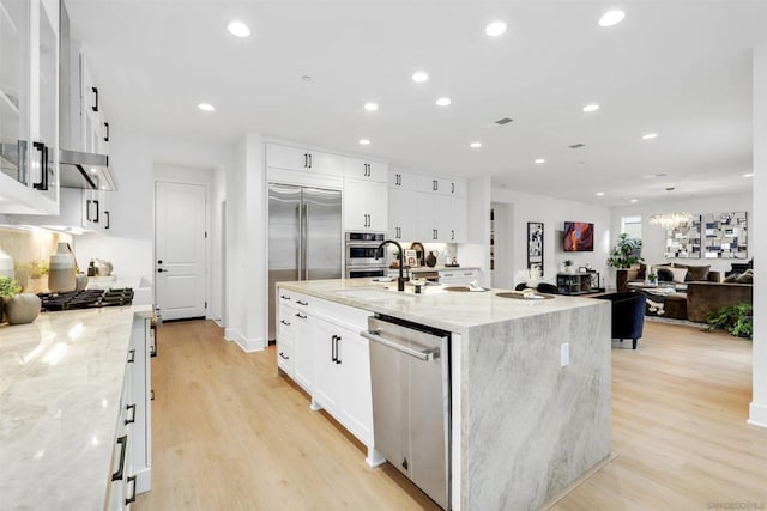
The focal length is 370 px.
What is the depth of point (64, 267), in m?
2.37
